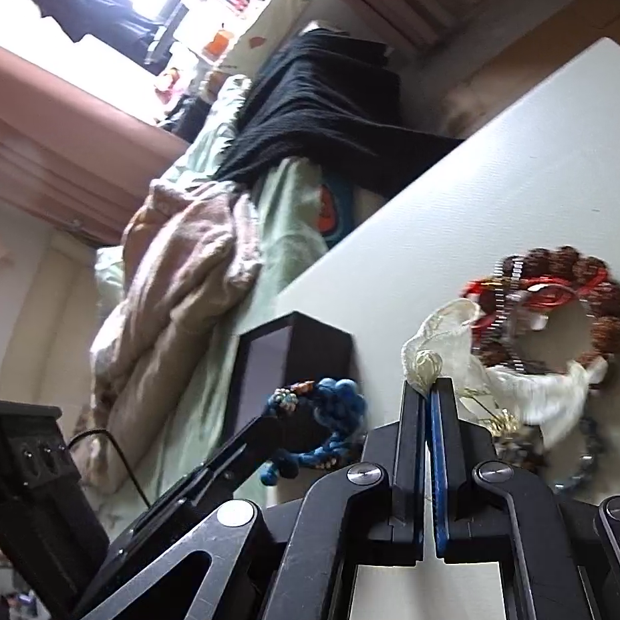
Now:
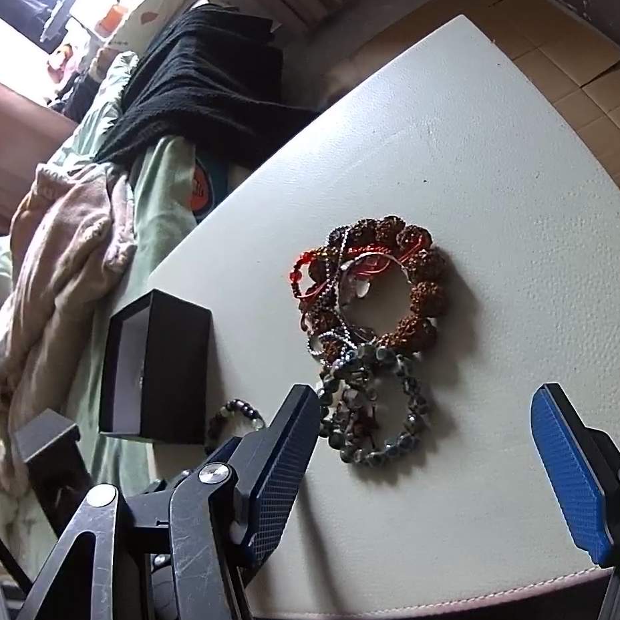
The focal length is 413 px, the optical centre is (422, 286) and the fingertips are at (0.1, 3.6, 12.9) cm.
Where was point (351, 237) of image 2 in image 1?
[524, 267]
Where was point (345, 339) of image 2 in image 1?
[518, 373]
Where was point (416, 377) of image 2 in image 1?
[594, 416]
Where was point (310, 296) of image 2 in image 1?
[479, 328]
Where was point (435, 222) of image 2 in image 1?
[609, 254]
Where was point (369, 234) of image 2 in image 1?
[544, 264]
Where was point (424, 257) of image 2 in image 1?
[608, 291]
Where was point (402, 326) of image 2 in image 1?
[583, 362]
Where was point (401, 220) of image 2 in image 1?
[576, 251]
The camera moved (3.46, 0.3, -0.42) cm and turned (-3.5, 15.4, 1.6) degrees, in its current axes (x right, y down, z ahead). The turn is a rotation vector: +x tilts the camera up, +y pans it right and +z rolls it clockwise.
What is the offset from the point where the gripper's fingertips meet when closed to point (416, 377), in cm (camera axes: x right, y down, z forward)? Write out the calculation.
Match in image 1: (594, 416)
Lens distortion: too large to triangulate
Estimated depth ≈ 20.2 cm
Right of the camera = (x - centre x) · depth / focal length = (416 - 422) · 20.2 / 413 = -0.3 cm
Down from the camera = (y - centre y) · depth / focal length = (377 - 286) · 20.2 / 413 = 4.5 cm
From the fingertips = (right, down, depth) - fingertips = (-0.3, 4.5, 20.2) - (0.1, 3.6, 12.9) = (-0.4, 0.9, 7.3) cm
If I closed now, would that point be between the fingertips? no
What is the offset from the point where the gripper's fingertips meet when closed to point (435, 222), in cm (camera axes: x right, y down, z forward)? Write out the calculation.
Match in image 1: (609, 254)
Lens distortion: too large to triangulate
Estimated depth ≈ 22.6 cm
Right of the camera = (x - centre x) · depth / focal length = (435 - 422) · 22.6 / 413 = 0.7 cm
Down from the camera = (y - centre y) · depth / focal length = (222 - 286) · 22.6 / 413 = -3.5 cm
From the fingertips = (right, down, depth) - fingertips = (0.7, -3.5, 22.6) - (0.1, 3.6, 12.9) = (0.6, -7.1, 9.7) cm
If I closed now, would that point be between the fingertips? no
